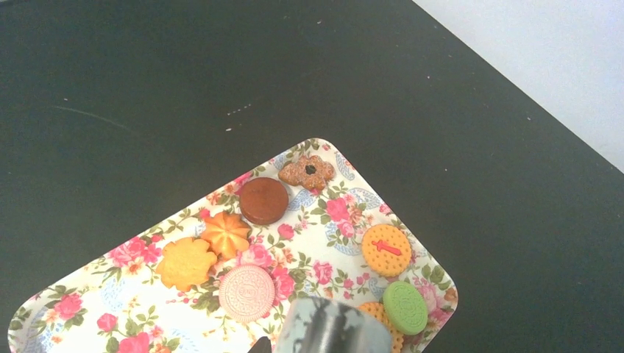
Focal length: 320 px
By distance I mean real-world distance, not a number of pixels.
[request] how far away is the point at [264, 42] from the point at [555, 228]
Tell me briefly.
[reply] Around 0.418 m, point to point.
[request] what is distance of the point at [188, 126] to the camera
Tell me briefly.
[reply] Looks like 0.331 m.
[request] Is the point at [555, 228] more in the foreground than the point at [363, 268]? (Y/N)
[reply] N
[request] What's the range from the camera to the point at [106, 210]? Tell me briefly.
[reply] Roughly 0.274 m from the viewpoint.
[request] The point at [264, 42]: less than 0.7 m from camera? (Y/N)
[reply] Y
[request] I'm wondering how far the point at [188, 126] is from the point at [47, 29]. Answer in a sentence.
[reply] That's roughly 0.203 m.
